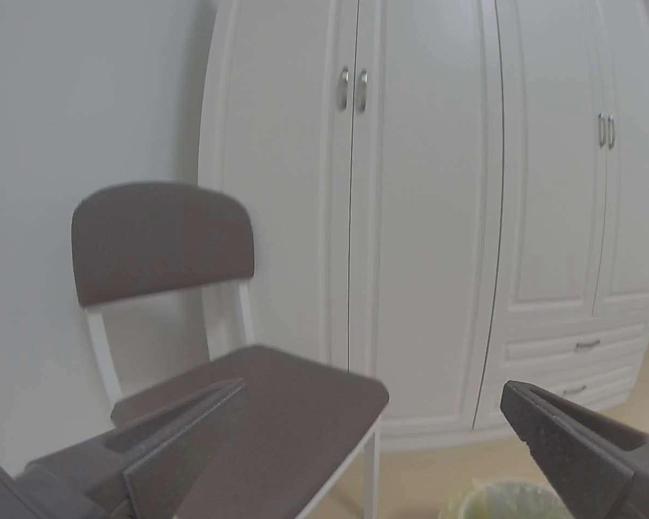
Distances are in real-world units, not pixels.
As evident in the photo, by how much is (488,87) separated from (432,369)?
79.1 centimetres

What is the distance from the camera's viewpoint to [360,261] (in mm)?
689

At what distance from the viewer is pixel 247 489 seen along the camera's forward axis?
0.282m

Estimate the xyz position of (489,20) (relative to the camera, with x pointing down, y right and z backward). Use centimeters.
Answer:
(-66.9, 42.8, -53.4)

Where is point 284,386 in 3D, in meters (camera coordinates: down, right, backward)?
(0.233, -0.078, -0.501)

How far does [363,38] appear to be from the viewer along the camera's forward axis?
1.931 ft

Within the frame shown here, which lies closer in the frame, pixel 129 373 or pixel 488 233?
pixel 488 233

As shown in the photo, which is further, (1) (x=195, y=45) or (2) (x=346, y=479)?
(1) (x=195, y=45)

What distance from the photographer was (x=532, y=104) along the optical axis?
567 millimetres

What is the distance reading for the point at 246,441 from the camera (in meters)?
0.363

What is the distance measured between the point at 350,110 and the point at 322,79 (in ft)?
0.363

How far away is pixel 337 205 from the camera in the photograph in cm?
67.1

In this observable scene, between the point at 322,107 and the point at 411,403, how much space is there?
33.27 inches

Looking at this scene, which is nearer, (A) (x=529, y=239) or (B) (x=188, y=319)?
(A) (x=529, y=239)

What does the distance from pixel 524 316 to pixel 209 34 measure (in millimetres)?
1429

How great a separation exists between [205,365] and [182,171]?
631 mm

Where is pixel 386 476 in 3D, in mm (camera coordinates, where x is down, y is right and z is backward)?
(650, 157, -701)

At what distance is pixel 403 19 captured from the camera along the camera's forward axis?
566 mm

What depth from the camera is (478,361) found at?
706mm

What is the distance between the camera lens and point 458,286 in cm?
67.5

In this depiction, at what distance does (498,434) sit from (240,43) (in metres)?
1.442
